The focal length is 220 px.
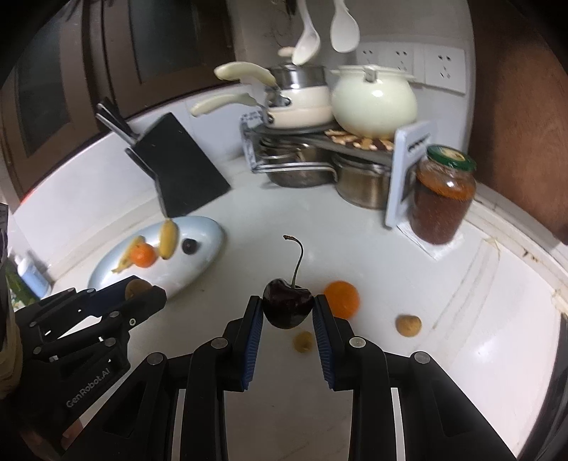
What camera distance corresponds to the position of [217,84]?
18.81 inches

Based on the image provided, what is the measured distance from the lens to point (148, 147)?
32.9 cm

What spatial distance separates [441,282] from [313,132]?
34.4 cm

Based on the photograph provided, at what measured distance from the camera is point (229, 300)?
11.13 inches

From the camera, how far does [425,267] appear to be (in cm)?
27.6

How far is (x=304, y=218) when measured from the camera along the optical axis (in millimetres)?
398

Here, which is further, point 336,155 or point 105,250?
point 105,250

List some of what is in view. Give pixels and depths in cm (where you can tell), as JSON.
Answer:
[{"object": "dark cherry", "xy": [287, 307], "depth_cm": 11.2}, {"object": "bottle", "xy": [32, 273]}]

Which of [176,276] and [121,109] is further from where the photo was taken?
[121,109]

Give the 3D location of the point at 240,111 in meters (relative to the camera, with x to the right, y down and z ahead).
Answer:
(-0.127, -0.356, 0.503)

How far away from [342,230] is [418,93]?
328 mm

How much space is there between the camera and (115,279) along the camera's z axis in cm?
32.8

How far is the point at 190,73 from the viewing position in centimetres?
41.4

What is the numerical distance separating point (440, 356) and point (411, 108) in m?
0.358

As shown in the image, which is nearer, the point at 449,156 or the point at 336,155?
the point at 449,156

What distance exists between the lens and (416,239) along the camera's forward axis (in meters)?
0.314

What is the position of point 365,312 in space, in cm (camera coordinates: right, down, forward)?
(9.5, 8.3, 24.5)

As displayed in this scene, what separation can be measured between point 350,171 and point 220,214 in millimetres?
275
